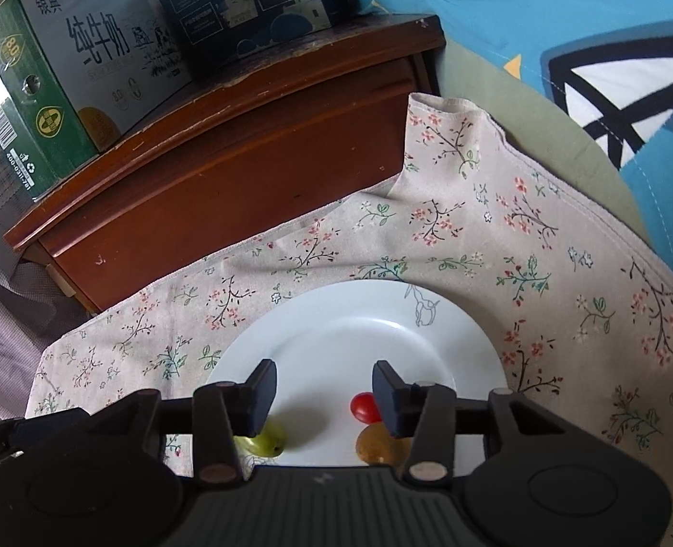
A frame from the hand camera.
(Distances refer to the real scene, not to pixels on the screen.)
how far between the spot at pixel <112, 67> and the spot at pixel <528, 378>
Reply in plain English.
Roughly 460 millimeters in a straight line.
Which one's nearer, the spot at pixel <362, 407> or the spot at pixel <369, 236>? Reply in plain English.
The spot at pixel <362, 407>, by the look of it.
Is the spot at pixel <234, 231> or is the spot at pixel <131, 188> the farther one from the camera? Reply in plain English.
The spot at pixel <234, 231> is the farther one.
camera to the spot at pixel <528, 378> distance pls
Reply in plain English.
The camera is 189 millimeters from the spot at pixel <528, 378>.
Estimate the true distance between the spot at pixel <89, 275> and the spot at pixel <369, 236>. Reply in plain English.
Around 317 millimeters, point to point.
